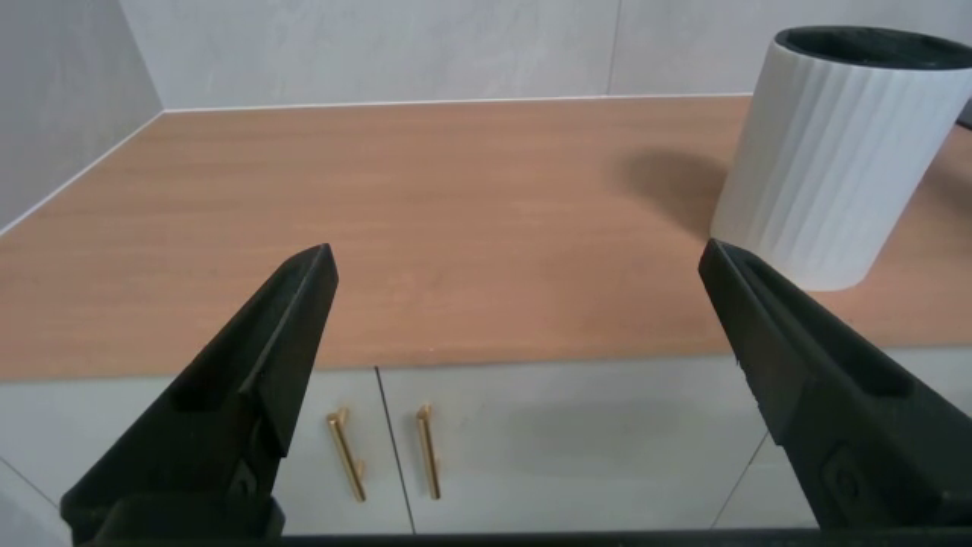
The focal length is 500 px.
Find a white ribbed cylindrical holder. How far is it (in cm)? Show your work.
Location: (855, 108)
Edges: (755, 93), (915, 185)
Size in pixels = sqrt((915 - 755)^2 + (185 - 93)^2) = 185 px
Real size: about 14.4 cm
Depth = focal length * real size / size in pixels = 500 * 14.4 / 185 = 38.9 cm
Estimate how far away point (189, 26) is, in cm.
77.4
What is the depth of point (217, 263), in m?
0.491
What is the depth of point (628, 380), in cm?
44.7
